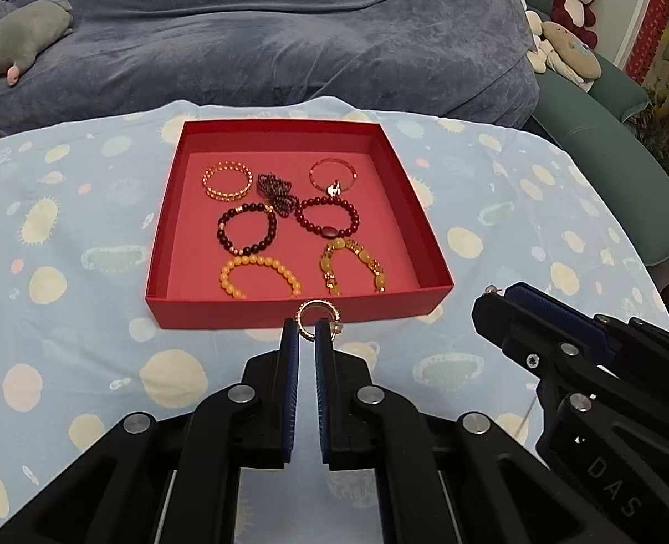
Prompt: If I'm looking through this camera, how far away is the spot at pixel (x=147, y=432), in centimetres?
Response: about 6.3 cm

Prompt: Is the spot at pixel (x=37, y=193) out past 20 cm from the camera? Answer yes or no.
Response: yes

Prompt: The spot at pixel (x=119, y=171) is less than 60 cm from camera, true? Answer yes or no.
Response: yes

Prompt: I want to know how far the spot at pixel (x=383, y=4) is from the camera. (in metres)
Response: about 0.970 m

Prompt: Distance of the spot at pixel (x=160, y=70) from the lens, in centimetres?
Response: about 67.2 cm

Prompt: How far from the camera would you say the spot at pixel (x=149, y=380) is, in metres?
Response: about 0.228 m

